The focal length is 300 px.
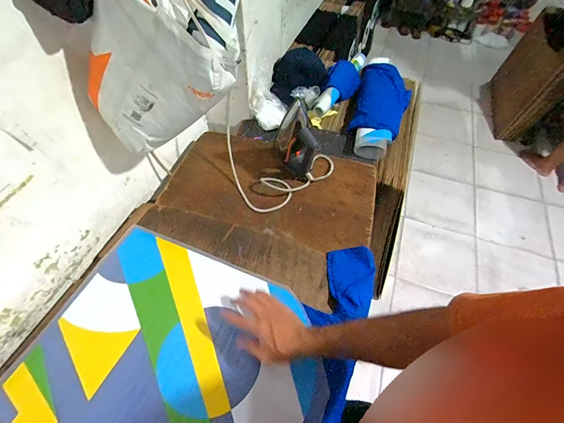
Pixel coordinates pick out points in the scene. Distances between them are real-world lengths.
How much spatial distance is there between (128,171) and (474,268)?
1689 millimetres

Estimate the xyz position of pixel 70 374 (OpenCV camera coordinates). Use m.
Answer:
(-0.399, 0.307, 0.564)

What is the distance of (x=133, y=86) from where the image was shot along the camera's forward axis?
0.529 meters

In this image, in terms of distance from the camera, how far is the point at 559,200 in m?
1.962

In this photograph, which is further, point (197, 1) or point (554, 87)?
point (554, 87)

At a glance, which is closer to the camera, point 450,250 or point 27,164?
point 27,164

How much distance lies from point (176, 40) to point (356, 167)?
59.4 cm

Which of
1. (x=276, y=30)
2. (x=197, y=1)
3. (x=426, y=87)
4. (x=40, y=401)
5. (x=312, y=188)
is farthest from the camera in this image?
(x=426, y=87)

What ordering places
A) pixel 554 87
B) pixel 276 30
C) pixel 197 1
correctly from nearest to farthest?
pixel 197 1 < pixel 276 30 < pixel 554 87

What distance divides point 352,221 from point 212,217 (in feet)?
1.215

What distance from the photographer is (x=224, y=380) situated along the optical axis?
21.75 inches

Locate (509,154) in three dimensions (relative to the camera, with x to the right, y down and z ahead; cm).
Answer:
(164.2, -41.4, 216.6)

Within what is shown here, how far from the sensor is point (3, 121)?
1.563 ft

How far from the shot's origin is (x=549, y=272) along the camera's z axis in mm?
1581

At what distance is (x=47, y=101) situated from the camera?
20.96 inches

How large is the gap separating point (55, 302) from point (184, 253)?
0.298 m

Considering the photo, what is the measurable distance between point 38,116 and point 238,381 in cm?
59.1

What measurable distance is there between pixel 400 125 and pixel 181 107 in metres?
0.725

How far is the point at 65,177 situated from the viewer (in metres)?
0.604

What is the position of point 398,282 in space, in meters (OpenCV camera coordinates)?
(0.605, 0.369, 1.557)

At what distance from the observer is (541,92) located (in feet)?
6.523

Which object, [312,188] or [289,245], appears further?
[312,188]

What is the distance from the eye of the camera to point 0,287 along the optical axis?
55.0 cm
